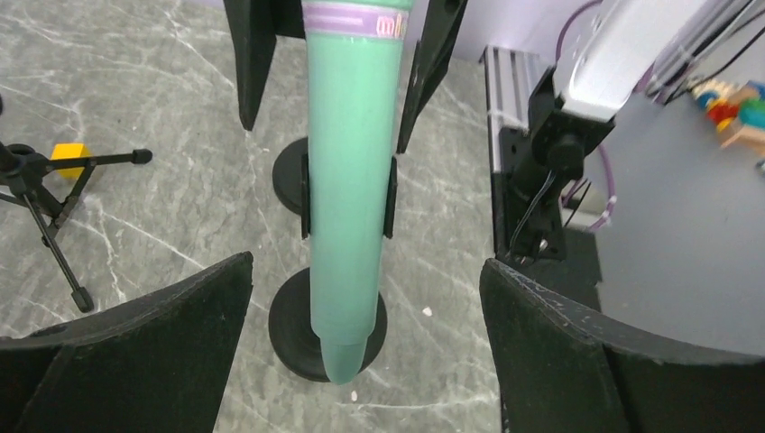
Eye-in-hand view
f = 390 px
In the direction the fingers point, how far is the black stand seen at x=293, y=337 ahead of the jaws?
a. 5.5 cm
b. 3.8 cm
a
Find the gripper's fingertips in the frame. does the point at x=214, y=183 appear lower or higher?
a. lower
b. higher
b
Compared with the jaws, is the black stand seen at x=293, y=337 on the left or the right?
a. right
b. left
b
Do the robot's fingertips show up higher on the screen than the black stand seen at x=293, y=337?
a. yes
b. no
a
